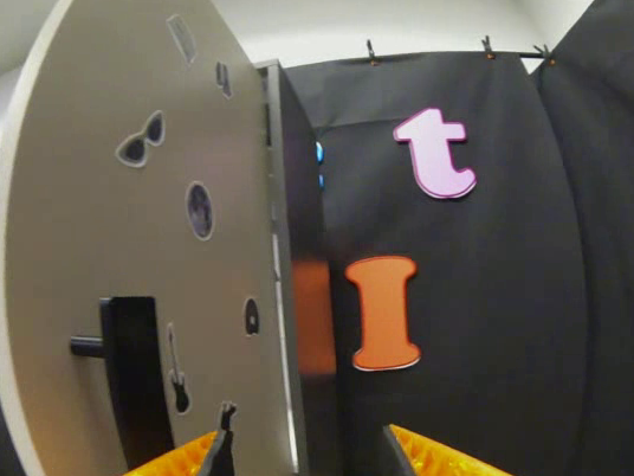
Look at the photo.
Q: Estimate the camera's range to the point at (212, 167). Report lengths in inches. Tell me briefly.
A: The z-distance from the camera to the point at (212, 167) is 9.9 inches.
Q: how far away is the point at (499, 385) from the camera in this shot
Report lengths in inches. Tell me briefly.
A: Along the camera's viewing axis, the point at (499, 385) is 22.8 inches out.
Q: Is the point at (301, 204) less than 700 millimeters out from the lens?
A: Yes
